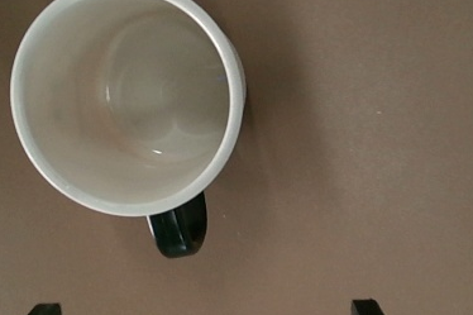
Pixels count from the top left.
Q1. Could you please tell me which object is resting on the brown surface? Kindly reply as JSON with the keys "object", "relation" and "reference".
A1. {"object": "mug", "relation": "on", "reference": "brown surface"}

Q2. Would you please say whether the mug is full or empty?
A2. It looks empty.

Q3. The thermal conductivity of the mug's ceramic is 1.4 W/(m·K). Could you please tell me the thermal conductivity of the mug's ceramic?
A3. The thermal conductivity of the mug's ceramic is 1.4 W/(m·K).

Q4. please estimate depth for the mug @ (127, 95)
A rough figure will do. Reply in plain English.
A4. The mug @ (127, 95) lies at roughly 284 mm from the camera.

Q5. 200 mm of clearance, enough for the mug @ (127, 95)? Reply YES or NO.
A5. YES

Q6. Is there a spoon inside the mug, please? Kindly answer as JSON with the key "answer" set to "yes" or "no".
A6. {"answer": "no"}

